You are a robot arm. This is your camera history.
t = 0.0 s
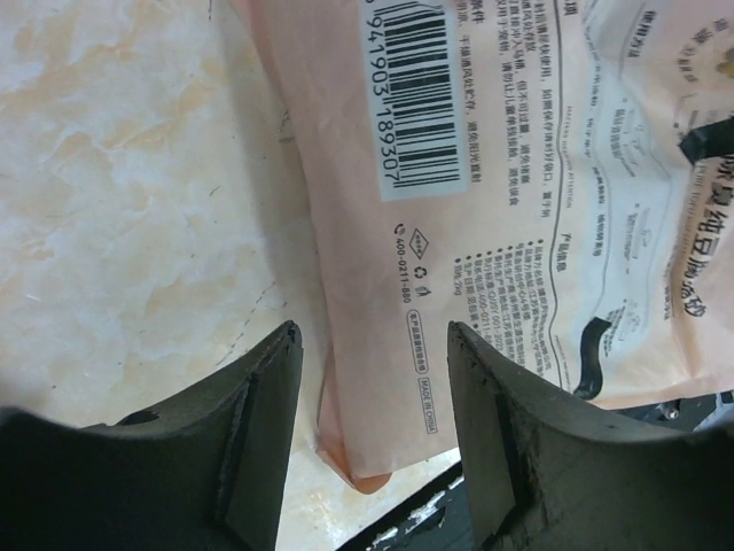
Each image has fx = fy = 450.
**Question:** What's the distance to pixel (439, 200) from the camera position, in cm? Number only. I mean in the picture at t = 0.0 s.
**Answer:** 16.2

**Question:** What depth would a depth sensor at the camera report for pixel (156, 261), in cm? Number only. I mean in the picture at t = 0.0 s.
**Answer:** 19.7

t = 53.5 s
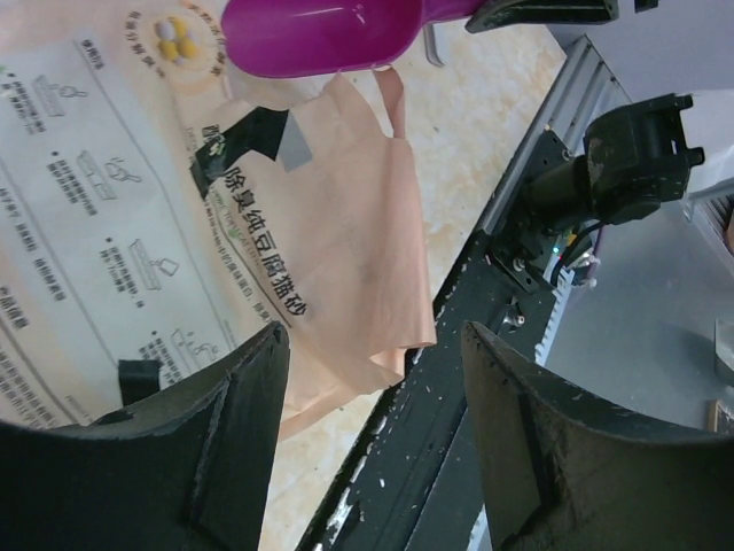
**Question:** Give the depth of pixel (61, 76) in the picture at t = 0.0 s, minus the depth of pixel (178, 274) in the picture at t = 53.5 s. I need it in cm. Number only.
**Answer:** -4.6

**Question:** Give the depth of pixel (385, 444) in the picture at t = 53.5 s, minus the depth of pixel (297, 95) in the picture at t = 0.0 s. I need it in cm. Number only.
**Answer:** 16.0

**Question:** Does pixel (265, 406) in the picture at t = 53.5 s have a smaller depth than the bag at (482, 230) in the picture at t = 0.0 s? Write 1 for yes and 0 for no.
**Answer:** 1

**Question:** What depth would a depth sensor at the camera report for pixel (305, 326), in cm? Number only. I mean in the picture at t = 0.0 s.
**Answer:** 23.1

